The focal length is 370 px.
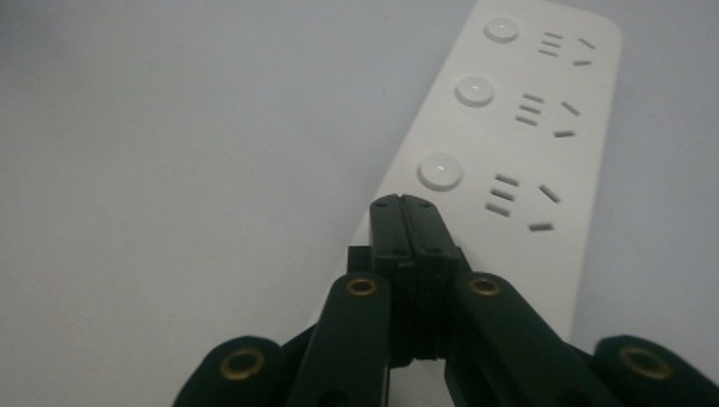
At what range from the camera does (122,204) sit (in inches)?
6.46

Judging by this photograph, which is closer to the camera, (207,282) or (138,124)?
(207,282)

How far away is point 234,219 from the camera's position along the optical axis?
6.30 inches

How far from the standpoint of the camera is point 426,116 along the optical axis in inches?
5.92

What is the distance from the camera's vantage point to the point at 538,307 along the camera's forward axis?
0.367 ft

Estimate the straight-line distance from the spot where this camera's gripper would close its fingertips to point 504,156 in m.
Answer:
0.058

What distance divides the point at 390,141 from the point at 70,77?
18.3cm

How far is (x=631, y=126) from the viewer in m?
0.184

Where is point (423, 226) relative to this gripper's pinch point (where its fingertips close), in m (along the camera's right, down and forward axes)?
(0.006, -0.001, -0.024)

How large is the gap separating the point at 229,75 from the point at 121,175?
0.252 feet

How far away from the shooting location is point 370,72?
0.658 ft

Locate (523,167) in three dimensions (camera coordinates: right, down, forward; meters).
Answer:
(0.061, -0.013, 0.136)

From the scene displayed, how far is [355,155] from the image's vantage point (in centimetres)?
17.6

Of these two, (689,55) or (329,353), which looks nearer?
(329,353)

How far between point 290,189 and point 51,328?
10.4cm

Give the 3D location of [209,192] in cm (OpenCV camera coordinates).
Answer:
(-6.8, -0.5, 16.7)

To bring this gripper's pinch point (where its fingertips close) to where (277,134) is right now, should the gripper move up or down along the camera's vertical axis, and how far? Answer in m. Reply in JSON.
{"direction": "up", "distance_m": 0.040}

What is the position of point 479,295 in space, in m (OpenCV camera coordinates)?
(0.022, 0.017, 0.068)

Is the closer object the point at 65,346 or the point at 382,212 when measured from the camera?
the point at 382,212

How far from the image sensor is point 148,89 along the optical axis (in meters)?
0.200

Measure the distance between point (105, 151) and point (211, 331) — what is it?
0.355 ft

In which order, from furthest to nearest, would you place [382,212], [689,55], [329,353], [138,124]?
[689,55] > [138,124] > [382,212] > [329,353]

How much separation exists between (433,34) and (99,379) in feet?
0.747

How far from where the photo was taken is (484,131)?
14.5 cm

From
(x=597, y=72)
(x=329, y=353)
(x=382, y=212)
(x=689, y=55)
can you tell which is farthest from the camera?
(x=689, y=55)

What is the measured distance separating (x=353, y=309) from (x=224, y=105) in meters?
0.161

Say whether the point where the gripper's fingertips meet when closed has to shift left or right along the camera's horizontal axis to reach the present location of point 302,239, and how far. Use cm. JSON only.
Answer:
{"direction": "left", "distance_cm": 3.2}
